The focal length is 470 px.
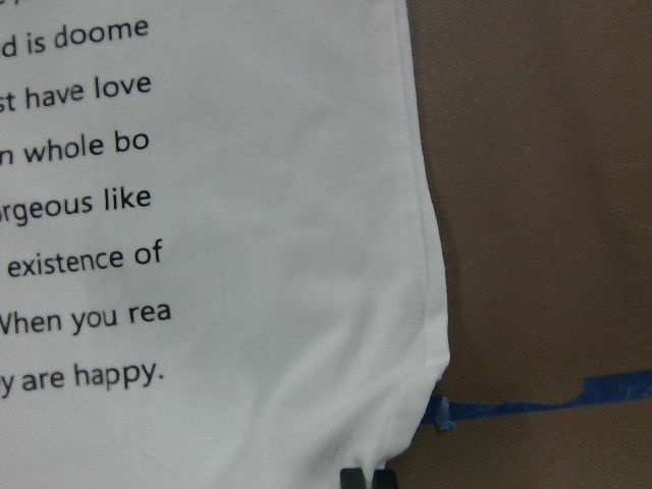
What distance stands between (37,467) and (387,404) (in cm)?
13.9

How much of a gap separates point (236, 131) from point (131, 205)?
50 millimetres

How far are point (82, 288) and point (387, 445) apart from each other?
130mm

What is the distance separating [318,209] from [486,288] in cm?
6.9

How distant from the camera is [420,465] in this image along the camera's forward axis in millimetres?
174

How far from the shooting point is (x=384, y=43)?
0.179m

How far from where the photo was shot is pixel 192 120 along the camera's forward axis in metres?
0.183

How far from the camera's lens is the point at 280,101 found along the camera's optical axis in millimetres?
181

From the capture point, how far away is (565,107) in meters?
0.174

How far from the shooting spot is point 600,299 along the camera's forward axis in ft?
0.562

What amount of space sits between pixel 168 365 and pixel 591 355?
0.157m

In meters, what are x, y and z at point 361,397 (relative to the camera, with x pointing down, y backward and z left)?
(0.056, -0.171, -0.012)

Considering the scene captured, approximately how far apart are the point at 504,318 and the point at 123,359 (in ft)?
0.476

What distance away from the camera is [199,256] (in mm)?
181

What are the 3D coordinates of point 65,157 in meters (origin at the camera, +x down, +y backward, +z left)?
(-0.034, -0.186, 0.104)

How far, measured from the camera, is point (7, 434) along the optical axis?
0.603ft

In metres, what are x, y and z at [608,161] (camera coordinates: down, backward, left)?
(-0.030, -0.173, -0.103)

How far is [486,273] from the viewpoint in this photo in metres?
0.174
